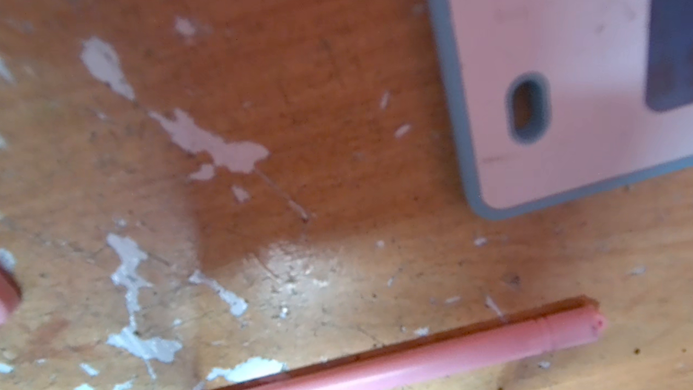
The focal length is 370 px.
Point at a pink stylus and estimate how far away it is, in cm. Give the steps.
Location: (458, 350)
Edges: (394, 345), (403, 385)
Size in pixels = sqrt((403 - 394)^2 + (385 - 345)^2) = 41 px
True size ≈ 1.0 cm
Distance = focal length * true size / size in pixels = 370 * 1.0 / 41 = 9.0 cm
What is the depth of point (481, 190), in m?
0.067
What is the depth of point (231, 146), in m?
0.067
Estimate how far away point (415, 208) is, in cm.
7.3
